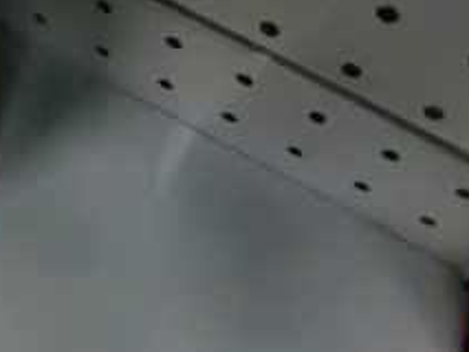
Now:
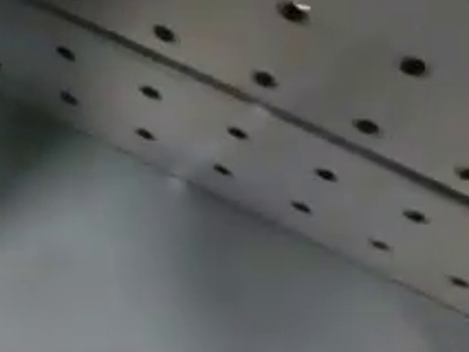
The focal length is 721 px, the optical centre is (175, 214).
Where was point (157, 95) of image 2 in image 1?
[179, 45]
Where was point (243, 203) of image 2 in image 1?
[247, 150]
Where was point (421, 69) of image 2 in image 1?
[394, 16]
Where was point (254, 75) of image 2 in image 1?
[261, 26]
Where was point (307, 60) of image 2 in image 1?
[305, 11]
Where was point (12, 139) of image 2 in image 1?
[49, 87]
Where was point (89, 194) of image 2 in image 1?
[114, 137]
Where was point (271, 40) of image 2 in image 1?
out of view
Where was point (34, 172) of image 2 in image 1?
[67, 116]
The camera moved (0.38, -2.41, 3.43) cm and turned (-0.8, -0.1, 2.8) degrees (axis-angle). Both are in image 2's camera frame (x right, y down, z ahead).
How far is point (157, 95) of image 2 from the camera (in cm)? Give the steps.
Match in image 1: (179, 45)
Lens distortion: small
With the camera's turn undone = (179, 45) rotated by (0.8, 0.1, -2.8) degrees = (172, 34)
Shift in y = 34 − 95 = -61 px
Pixels from centre = 34 − 214 = -180 px
Depth = (focal length × move down − pixels from centre × move ahead) / shift = (721 × (-2.41) − (-180) × 3.43) / (-61) = (-1737.61 − (-617.4)) / (-61) = -1120.21 / (-61) = 18.4 cm
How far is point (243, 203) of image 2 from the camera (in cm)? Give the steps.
Match in image 1: (247, 150)
Lens distortion: small
With the camera's turn undone = (247, 150) rotated by (0.8, 0.1, -2.8) degrees = (245, 136)
Shift in y = 136 − 203 = -67 px
Pixels from centre = 136 − 214 = -78 px
Depth = (focal length × move down − pixels from centre × move ahead) / shift = (721 × (-2.41) − (-78) × 3.43) / (-67) = (-1737.61 − (-267.54)) / (-67) = -1470.07 / (-67) = 21.9 cm
